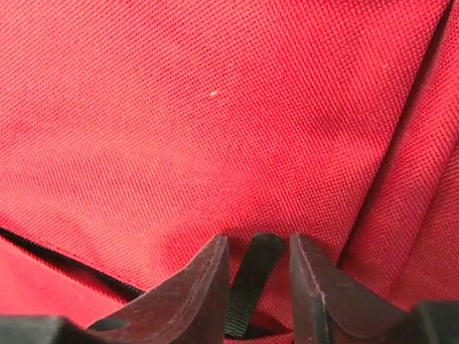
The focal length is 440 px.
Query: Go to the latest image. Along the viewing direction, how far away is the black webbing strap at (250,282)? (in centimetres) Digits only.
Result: 14.2
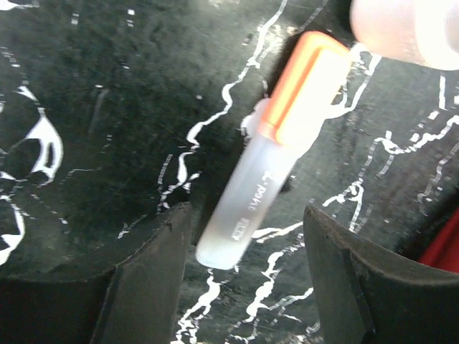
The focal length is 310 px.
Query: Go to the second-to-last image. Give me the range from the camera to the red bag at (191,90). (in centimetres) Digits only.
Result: 13.0
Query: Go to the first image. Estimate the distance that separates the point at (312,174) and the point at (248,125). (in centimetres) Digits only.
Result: 2.4
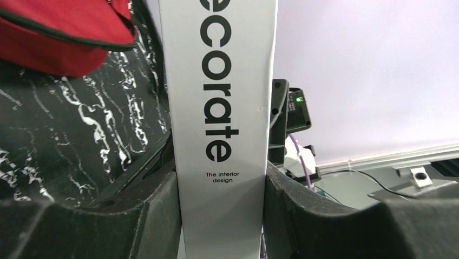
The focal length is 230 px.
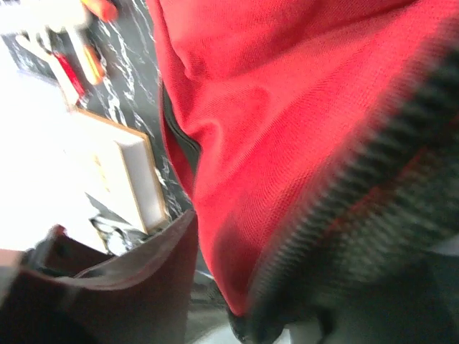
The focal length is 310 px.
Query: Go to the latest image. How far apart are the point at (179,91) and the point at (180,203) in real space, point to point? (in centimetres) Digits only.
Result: 27.7
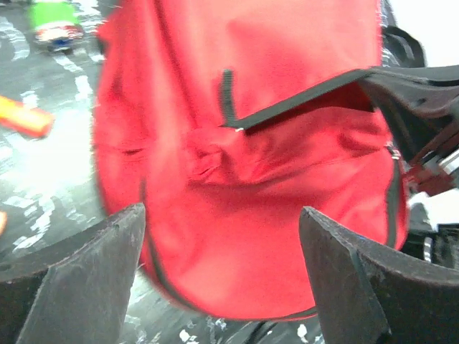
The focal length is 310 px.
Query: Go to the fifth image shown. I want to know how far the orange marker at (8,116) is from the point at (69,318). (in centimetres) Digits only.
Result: 25.4
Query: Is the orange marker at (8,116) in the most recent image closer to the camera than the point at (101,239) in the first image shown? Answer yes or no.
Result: No
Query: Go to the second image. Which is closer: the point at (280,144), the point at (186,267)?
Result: point at (280,144)
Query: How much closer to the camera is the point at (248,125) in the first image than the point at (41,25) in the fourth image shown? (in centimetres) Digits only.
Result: 23.2
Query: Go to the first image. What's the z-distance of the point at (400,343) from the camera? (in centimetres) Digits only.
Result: 3.8
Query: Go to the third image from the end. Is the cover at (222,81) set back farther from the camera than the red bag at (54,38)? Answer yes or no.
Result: No
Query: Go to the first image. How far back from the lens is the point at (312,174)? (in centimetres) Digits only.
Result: 12.8
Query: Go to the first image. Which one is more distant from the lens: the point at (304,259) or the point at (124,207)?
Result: point at (124,207)
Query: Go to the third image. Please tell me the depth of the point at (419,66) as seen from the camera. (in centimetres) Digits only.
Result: 62.0
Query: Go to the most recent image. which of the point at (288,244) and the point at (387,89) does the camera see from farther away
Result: point at (288,244)
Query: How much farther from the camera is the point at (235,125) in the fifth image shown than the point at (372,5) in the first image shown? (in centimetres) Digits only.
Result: 13.5
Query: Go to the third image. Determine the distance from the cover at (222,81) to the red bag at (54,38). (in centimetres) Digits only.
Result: 24.5
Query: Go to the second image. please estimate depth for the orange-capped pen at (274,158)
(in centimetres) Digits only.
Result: 13.9
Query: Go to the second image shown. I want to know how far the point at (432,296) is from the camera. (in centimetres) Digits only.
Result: 4.3
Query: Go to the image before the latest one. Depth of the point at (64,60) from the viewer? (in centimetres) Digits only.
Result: 50.5
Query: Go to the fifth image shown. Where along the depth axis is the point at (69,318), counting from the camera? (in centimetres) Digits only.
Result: 7.6
